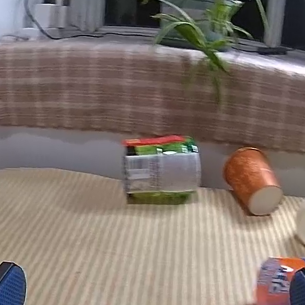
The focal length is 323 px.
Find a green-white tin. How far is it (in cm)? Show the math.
Pixel: (161, 172)
Edges: (123, 170), (200, 170)
Size in the image = 200 - 123 = 77 px
Real size ~ 10.2 cm
Distance = focal length * real size / size in the image = 323 * 10.2 / 77 = 42.8 cm
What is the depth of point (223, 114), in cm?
48.2
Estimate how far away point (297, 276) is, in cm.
10.0
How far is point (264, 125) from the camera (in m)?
0.482
